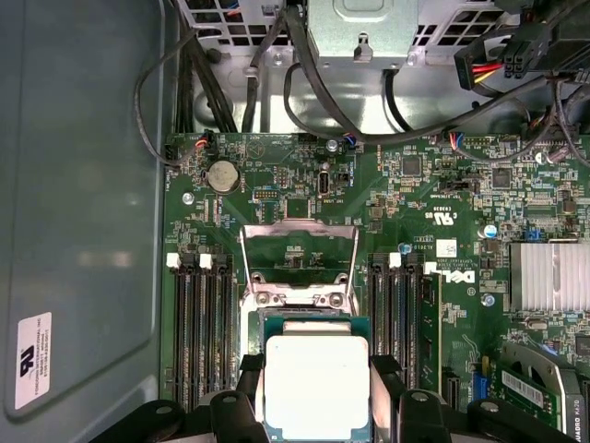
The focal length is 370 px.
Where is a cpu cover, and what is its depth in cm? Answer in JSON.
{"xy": [300, 226], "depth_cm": 23.6}
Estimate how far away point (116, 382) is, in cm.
18.7
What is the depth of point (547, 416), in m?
0.17
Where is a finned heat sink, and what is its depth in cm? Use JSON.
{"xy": [548, 278], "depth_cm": 22.0}
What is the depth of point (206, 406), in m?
0.11
